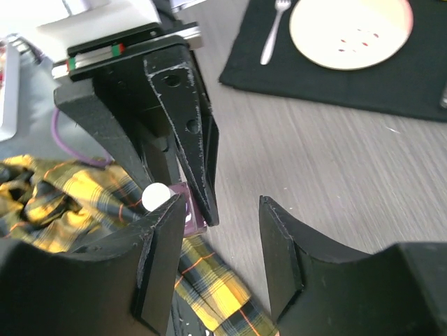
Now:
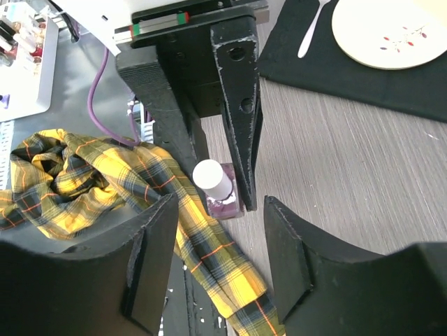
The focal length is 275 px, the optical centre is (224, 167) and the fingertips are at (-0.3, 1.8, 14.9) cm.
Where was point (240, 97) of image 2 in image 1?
[185, 119]
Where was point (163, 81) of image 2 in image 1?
[105, 111]
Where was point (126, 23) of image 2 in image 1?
[63, 57]
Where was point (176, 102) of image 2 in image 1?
[122, 129]
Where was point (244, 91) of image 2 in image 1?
[187, 113]
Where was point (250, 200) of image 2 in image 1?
[210, 216]
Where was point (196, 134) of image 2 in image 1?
[150, 156]
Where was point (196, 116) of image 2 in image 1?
[151, 138]
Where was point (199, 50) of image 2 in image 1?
[138, 77]
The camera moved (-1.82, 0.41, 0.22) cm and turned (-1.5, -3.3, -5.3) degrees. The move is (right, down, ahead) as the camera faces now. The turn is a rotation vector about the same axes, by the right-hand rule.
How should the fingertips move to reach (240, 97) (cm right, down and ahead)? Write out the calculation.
Match in image 1: (185, 119)
Lens distortion: small
Corrected for the turn = (185, 119) rotated by (1.5, 3.3, 5.3) degrees = (206, 109)
Shift in x = 206 - 240 = -34 px
Pixels from centre = 206 - 224 = -18 px
Depth = (focal length * move right - pixels from centre * move ahead) / shift = (275 * (-1.82) - (-18) * 0.22) / (-34) = (-500.5 - (-3.96)) / (-34) = -496.54 / (-34) = 14.6 cm
Right of the camera = (x - centre x) * depth / focal length = (240 - 224) * 14.6 / 275 = 0.8 cm
Down from the camera = (y - centre y) * depth / focal length = (97 - 167) * 14.6 / 275 = -3.7 cm
Offset = (right, down, depth) - fingertips = (0.8, -3.7, 14.6) - (-0.3, 1.8, 14.9) = (1.1, -5.5, -0.3) cm
Is that point where the fingertips would close? no
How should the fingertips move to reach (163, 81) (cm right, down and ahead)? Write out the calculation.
Match in image 1: (105, 111)
Lens distortion: small
Corrected for the turn = (105, 111) rotated by (1.5, 3.3, 5.3) degrees = (129, 95)
Shift in x = 129 - 163 = -34 px
Pixels from centre = 129 - 224 = -95 px
Depth = (focal length * move right - pixels from centre * move ahead) / shift = (275 * (-1.82) - (-95) * 0.22) / (-34) = (-500.5 - (-20.9)) / (-34) = -479.6 / (-34) = 14.1 cm
Right of the camera = (x - centre x) * depth / focal length = (163 - 224) * 14.1 / 275 = -3.1 cm
Down from the camera = (y - centre y) * depth / focal length = (81 - 167) * 14.1 / 275 = -4.4 cm
Offset = (right, down, depth) - fingertips = (-3.1, -4.4, 14.1) - (-0.3, 1.8, 14.9) = (-2.8, -6.2, -0.8) cm
Is that point where the fingertips would close? no
